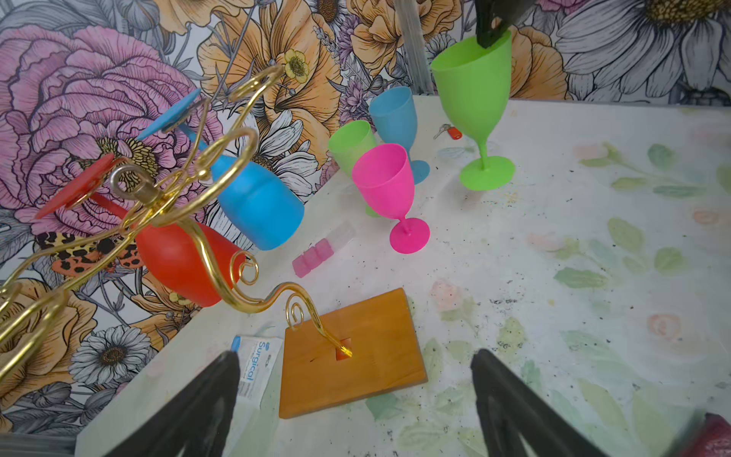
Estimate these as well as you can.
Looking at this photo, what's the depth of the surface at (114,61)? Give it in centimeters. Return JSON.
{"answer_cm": 40.6}

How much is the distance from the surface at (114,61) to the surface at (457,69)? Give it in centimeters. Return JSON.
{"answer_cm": 51.7}

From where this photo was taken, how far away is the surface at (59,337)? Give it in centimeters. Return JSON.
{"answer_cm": 47.3}

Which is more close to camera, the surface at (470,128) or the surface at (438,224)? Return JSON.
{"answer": "surface at (470,128)"}

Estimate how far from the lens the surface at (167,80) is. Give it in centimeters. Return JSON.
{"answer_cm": 45.2}

